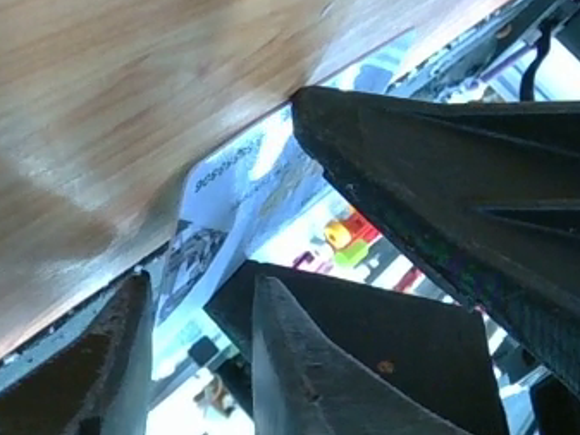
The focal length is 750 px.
depth to the surface at (536, 339) - 123 mm
depth order the surface at (93, 78) vs the surface at (92, 312) - farther - the surface at (92, 312)
the surface at (553, 355) depth - 123 mm
